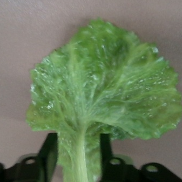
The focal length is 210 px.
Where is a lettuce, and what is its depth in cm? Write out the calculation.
Position in the image: (105, 88)
Endpoints: (52, 53), (126, 138)
Apparent span = sqrt((126 - 52)^2 + (138 - 53)^2) = 113 px
Actual span: about 10.2 cm
Distance from the camera = focal length * actual span / apparent span = 210 * 10.2 / 113 = 19.0 cm
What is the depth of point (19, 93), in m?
0.195
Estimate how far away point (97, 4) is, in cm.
17.1
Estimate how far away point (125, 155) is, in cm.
19.8
